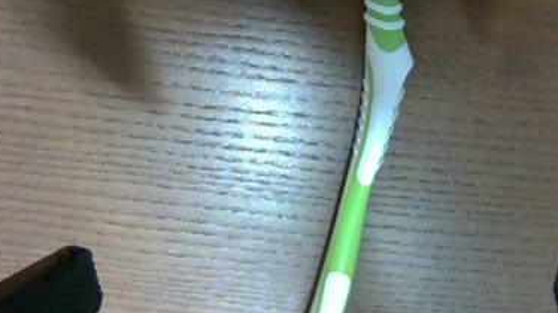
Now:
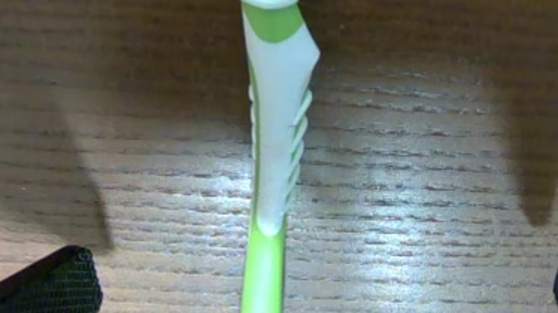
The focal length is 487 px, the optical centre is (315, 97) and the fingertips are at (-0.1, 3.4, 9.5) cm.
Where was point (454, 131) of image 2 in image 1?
[492, 120]
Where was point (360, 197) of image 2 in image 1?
[420, 165]
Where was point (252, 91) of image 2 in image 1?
[368, 84]
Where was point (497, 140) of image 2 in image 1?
[522, 128]
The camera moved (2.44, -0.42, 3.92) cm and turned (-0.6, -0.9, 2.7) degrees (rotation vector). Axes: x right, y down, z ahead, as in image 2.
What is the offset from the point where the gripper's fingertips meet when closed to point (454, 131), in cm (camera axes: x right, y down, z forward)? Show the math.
Match in image 1: (492, 120)
Lens distortion: small
With the camera's turn undone = (492, 120) rotated by (0.6, 0.9, -2.7) degrees = (501, 106)
Disparity in x = 501 − 454 = 47 px
Pixels from centre = 501 − 315 = 186 px
Depth = (focal length × move right − pixels from centre × move ahead) ÷ disparity = (487 × 2.44 − 186 × 3.92) ÷ 47 = (1188.28 − 729.12) ÷ 47 = 459.16 ÷ 47 = 9.8 cm
Right of the camera = (x − centre x) × depth ÷ focal length = (454 − 315) × 9.8 ÷ 487 = 2.8 cm
Down from the camera = (y − centre y) × depth ÷ focal length = (131 − 97) × 9.8 ÷ 487 = 0.7 cm
Offset = (right, down, depth) − fingertips = (2.8, 0.7, 9.8) − (-0.1, 3.4, 9.5) = (2.9, -2.7, 0.3) cm
Between the fingers? no
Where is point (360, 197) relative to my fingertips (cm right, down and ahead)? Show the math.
Match in image 1: (420, 165)
Lens distortion: small
With the camera's turn undone = (420, 165) rotated by (0.6, 0.9, -2.7) degrees = (431, 155)
Disparity in x = 431 − 360 = 71 px
Pixels from centre = 431 − 315 = 116 px
Depth = (focal length × move right − pixels from centre × move ahead) ÷ disparity = (487 × 2.44 − 116 × 3.92) ÷ 71 = (1188.28 − 454.72) ÷ 71 = 733.56 ÷ 71 = 10.3 cm
Right of the camera = (x − centre x) × depth ÷ focal length = (360 − 315) × 10.3 ÷ 487 = 1.0 cm
Down from the camera = (y − centre y) × depth ÷ focal length = (197 − 97) × 10.3 ÷ 487 = 2.1 cm
Offset = (right, down, depth) − fingertips = (1.0, 2.1, 10.3) − (-0.1, 3.4, 9.5) = (1.1, -1.3, 0.8) cm
Between the fingers? maybe
